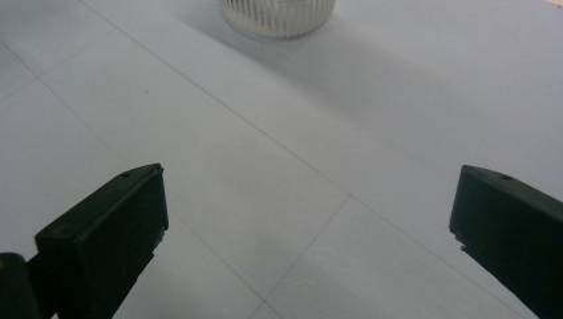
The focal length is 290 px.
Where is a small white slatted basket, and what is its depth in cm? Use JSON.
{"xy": [272, 17], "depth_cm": 26.5}
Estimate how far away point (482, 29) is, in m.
0.284
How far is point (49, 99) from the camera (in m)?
0.269
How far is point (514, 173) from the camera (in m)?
0.211
